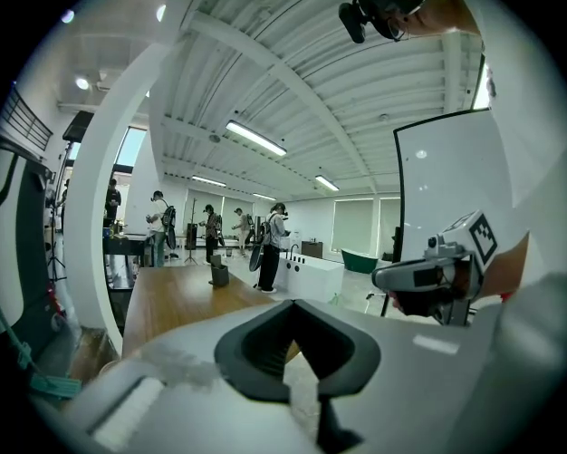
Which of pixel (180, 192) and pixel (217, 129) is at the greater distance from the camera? pixel (180, 192)
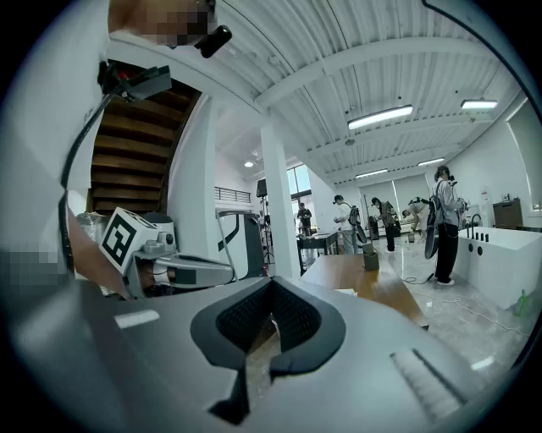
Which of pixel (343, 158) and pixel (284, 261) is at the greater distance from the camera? pixel (343, 158)
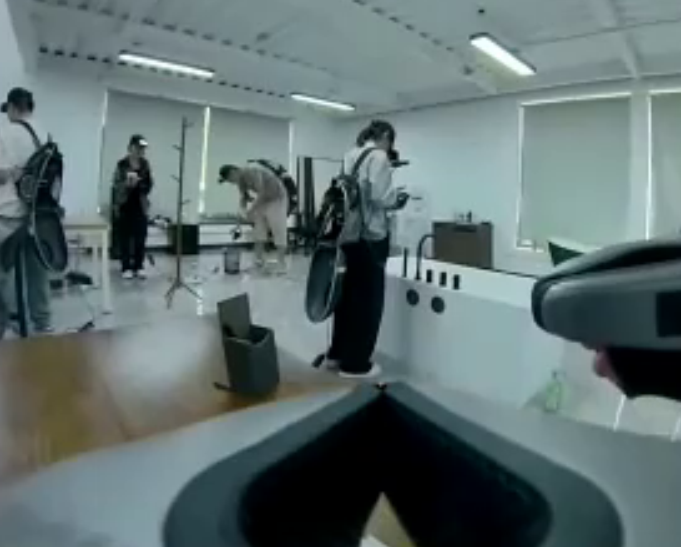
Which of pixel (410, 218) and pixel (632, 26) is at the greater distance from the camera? pixel (410, 218)
